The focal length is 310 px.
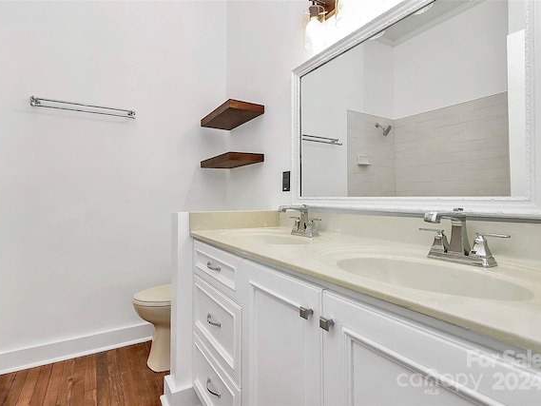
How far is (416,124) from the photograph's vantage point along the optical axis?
1.11 meters

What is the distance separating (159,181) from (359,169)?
1.43 metres

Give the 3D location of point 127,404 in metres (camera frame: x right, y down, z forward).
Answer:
(-0.68, 0.96, 1.45)

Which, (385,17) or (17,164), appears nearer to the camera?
(385,17)

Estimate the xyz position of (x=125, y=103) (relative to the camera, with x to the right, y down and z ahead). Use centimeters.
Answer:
(-97, -67, 204)

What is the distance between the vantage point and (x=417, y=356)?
49cm

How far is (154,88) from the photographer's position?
7.03 ft

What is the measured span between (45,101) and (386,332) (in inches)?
85.1

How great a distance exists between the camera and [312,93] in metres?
1.58

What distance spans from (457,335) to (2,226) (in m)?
2.17

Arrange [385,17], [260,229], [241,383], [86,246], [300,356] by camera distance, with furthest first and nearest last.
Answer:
[86,246], [260,229], [385,17], [241,383], [300,356]

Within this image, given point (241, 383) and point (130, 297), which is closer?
point (241, 383)

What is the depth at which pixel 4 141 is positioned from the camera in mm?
1697

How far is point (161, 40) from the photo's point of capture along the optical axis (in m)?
2.17

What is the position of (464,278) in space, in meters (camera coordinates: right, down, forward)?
(0.47, 0.18, 0.77)

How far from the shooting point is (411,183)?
110 cm

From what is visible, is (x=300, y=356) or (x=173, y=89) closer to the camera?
(x=300, y=356)

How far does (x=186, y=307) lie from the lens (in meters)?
1.45

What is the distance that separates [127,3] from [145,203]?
1.34m

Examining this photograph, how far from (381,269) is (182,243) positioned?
0.89 metres

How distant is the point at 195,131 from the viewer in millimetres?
2297

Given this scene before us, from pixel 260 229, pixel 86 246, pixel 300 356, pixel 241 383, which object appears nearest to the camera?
pixel 300 356

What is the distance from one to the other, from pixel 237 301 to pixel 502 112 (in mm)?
961
